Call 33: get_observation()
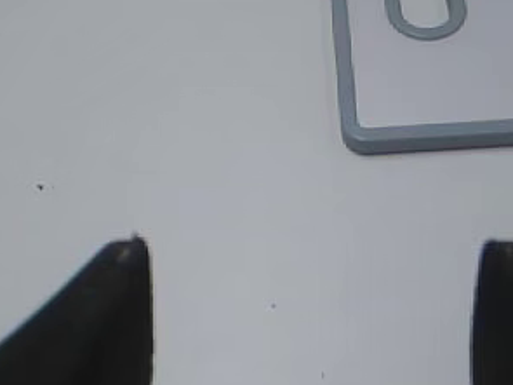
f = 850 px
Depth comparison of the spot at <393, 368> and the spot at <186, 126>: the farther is the spot at <186, 126>.
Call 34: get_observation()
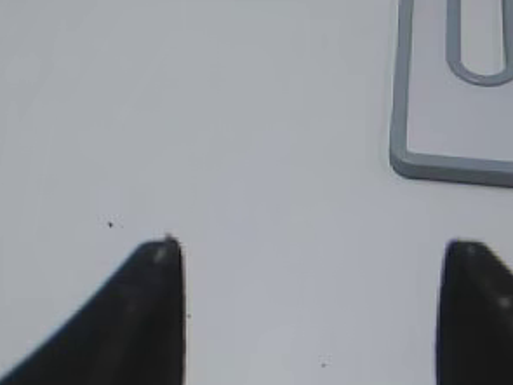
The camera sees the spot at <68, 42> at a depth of 50.6 centimeters.
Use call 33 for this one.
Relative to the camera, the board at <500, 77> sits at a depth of 40.2 centimeters.
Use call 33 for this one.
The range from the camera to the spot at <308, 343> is 35.5 centimeters.
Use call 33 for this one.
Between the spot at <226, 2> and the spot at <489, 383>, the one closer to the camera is the spot at <489, 383>.
